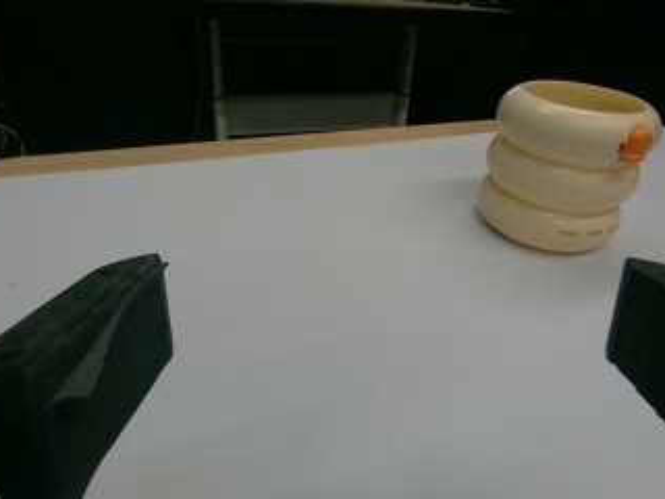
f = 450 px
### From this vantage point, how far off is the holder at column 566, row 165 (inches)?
11.0

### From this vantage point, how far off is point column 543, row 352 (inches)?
9.3

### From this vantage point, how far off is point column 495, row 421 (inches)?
7.8

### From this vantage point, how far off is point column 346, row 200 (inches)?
14.6

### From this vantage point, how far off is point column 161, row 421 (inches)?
7.5

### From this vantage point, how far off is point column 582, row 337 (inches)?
9.7

